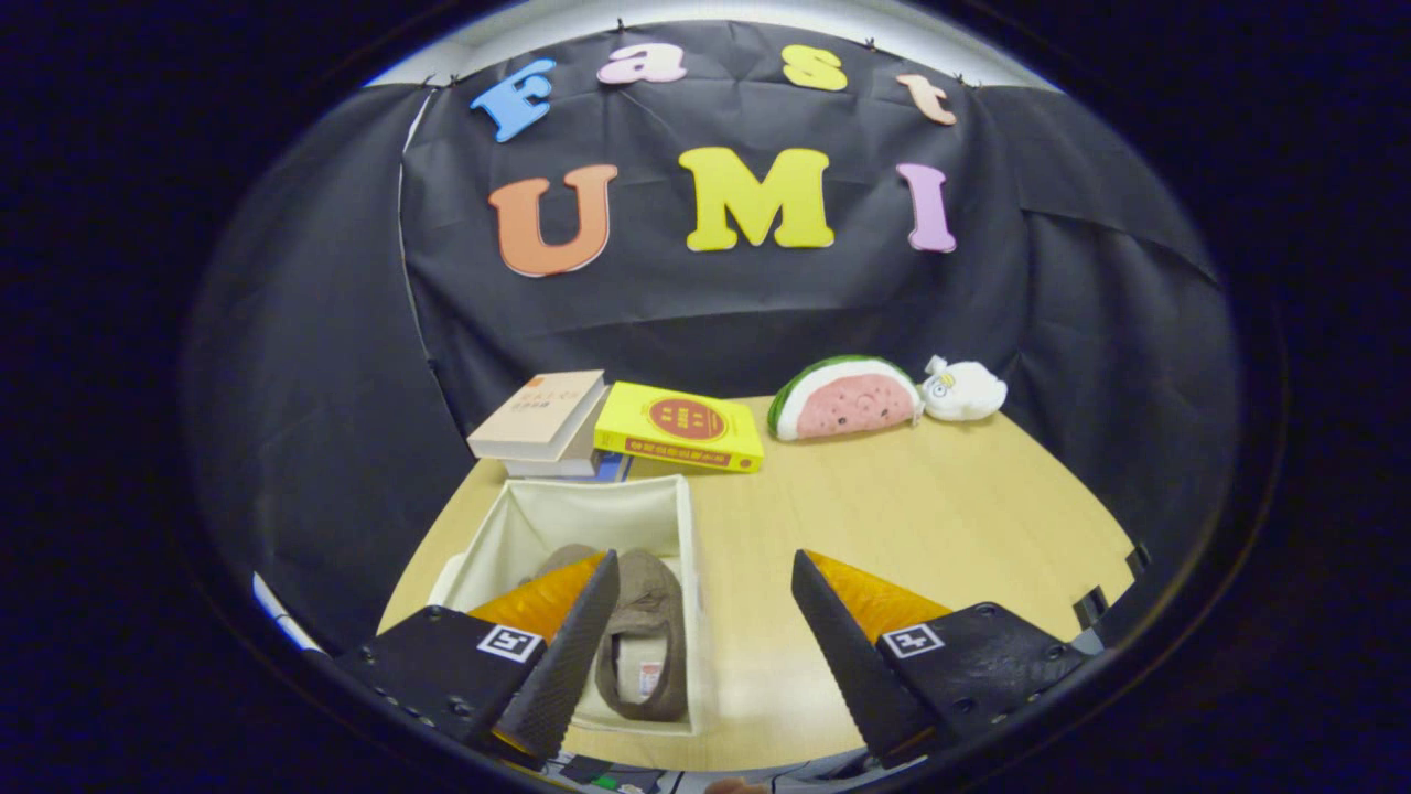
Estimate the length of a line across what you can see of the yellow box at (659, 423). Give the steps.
True size ≈ 26.0 cm
Opposite edges: (602, 413), (761, 442)
Apparent size = √((761 - 602)² + (442 - 413)²) = 162 px
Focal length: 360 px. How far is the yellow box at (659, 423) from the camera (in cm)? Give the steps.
Distance from the camera = focal length × true size / apparent size = 360 × 26.0 / 162 = 57.8 cm
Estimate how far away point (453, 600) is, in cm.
16.6
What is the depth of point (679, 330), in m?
0.826
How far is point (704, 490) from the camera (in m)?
0.511
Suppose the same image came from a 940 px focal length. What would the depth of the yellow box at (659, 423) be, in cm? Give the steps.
Distance from the camera = focal length × true size / apparent size = 940 × 26.0 / 162 = 150.9 cm
